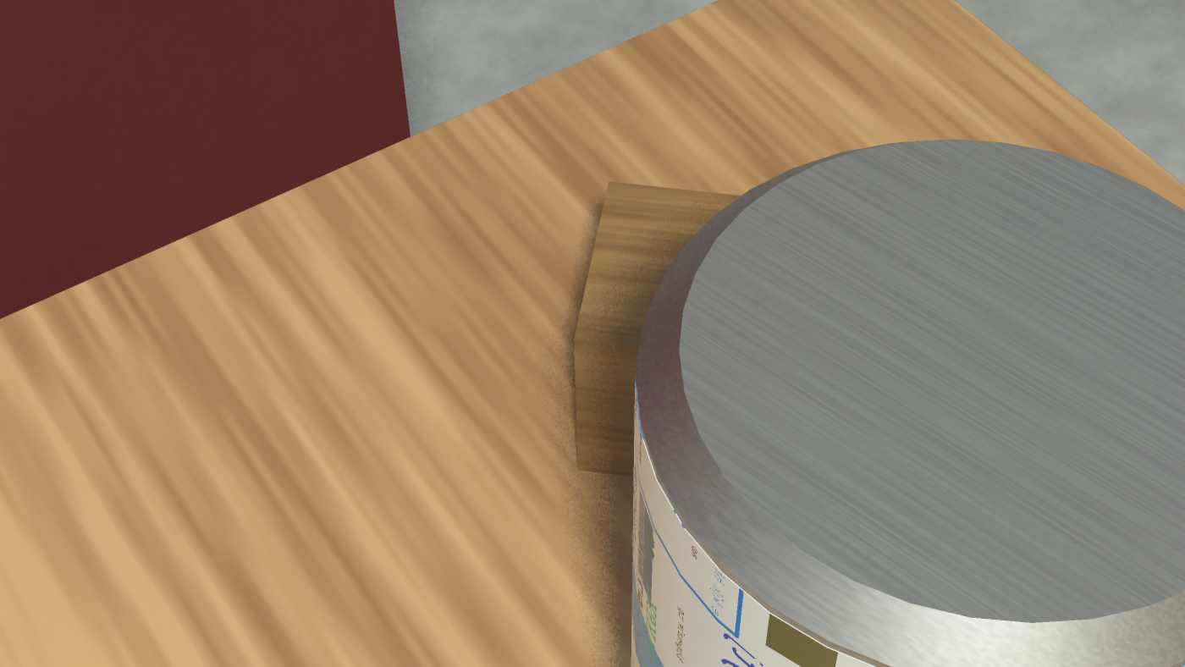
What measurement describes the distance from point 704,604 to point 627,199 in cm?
14.4

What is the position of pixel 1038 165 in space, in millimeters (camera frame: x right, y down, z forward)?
(46, -17, 180)

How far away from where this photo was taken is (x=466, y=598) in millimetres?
289

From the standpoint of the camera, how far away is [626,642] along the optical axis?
28.4 cm

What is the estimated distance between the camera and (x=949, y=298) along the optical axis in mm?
169

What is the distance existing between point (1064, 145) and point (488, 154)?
0.117 metres

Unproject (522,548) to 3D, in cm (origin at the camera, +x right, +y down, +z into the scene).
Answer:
(-1.2, 3.6, 29.6)

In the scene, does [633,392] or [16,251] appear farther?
[16,251]

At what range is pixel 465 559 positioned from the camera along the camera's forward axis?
0.294m

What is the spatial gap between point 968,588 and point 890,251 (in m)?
0.039

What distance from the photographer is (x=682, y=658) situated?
0.572 feet

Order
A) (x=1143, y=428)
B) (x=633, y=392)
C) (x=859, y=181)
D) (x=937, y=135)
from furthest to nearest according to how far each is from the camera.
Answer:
(x=937, y=135)
(x=633, y=392)
(x=859, y=181)
(x=1143, y=428)

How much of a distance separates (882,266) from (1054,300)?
0.055 ft

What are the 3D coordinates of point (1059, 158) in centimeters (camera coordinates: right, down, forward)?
(4.8, -1.8, 18.1)

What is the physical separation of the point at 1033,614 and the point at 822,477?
0.022m

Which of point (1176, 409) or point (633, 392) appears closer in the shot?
point (1176, 409)

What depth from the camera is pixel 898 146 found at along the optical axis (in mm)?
183

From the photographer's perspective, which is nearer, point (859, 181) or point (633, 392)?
point (859, 181)

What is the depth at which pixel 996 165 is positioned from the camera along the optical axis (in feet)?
0.592

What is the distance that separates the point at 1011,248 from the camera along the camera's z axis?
0.173 m

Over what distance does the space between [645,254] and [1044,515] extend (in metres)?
0.144

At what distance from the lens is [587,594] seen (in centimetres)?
29.0

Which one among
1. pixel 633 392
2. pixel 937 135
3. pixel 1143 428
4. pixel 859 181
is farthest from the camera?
pixel 937 135
